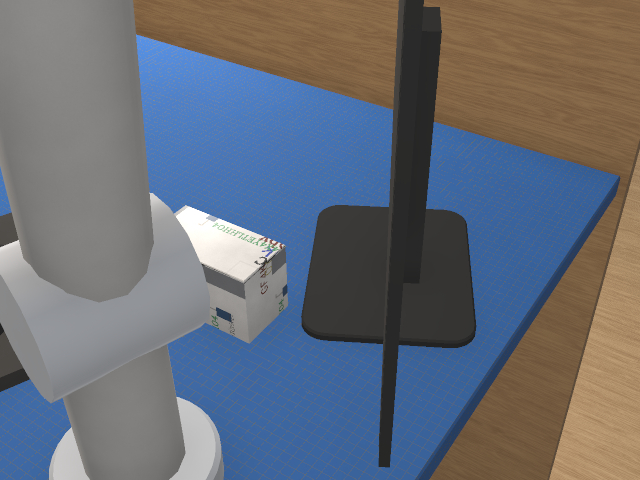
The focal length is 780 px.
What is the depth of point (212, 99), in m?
1.16
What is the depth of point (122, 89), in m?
0.38
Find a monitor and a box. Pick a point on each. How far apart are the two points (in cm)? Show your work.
Monitor: pixel (362, 238), depth ≈ 86.7 cm
Box: pixel (238, 273), depth ≈ 71.2 cm
Gap across the image ≈ 12.5 cm
Depth gap = 86.7 − 71.2 = 15.5 cm
Distance = √(gap across the image² + depth gap²) = √(12.5² + 15.5²) = 19.9 cm
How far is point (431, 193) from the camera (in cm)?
95.5
